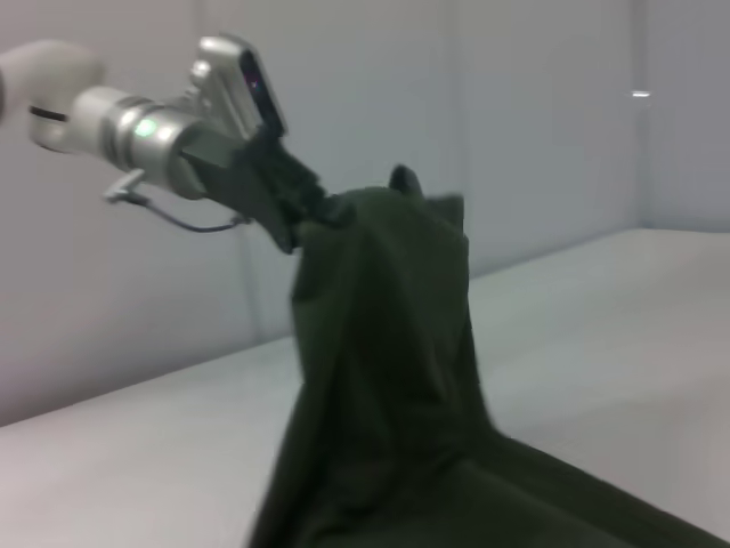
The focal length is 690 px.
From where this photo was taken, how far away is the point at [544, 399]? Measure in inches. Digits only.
25.1
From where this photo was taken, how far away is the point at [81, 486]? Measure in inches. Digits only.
24.9
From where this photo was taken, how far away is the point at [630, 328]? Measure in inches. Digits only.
30.7
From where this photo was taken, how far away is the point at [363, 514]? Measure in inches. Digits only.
19.3
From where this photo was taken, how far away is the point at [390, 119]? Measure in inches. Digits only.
40.6
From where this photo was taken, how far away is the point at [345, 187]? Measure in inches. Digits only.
40.0
